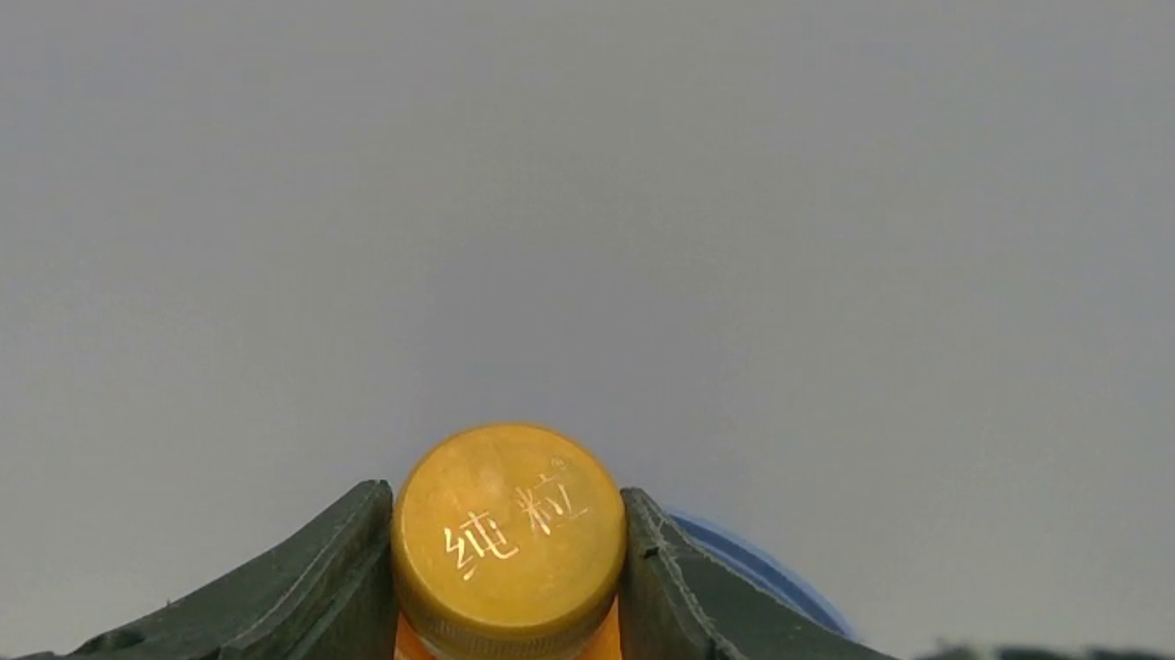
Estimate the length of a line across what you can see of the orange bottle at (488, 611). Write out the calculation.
Actual span ≈ 3.4 cm
Endpoints: (401, 609), (615, 615)
Span in the image = √((615 − 401)² + (615 − 609)²) = 214 px
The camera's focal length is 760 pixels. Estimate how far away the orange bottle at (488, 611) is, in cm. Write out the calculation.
Depth = focal length × actual span / span in the image = 760 × 3.4 / 214 = 12.1 cm
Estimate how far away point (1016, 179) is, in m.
0.324
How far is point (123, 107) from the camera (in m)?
0.277
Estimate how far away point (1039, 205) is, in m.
0.332
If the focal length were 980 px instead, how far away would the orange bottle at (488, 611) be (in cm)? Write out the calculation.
Depth = focal length × actual span / span in the image = 980 × 3.4 / 214 = 15.6 cm
